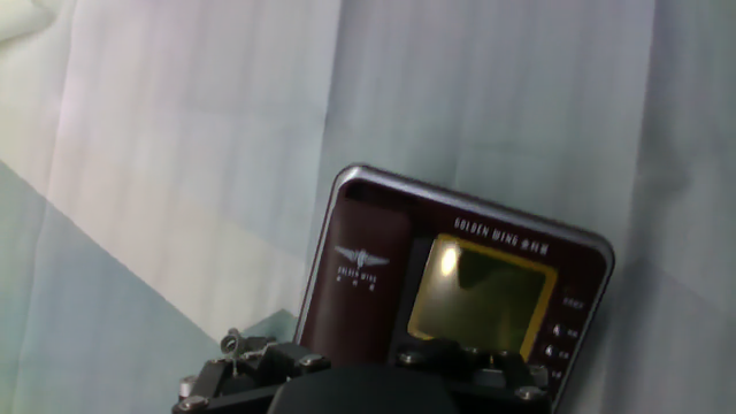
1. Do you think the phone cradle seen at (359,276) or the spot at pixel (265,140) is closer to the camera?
phone cradle seen at (359,276)
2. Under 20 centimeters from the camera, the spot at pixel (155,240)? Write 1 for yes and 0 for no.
0
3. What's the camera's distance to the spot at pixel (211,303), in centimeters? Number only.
39.1
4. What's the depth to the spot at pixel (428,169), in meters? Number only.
0.375
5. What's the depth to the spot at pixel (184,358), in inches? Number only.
15.5
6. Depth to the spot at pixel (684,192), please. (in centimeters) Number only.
35.7
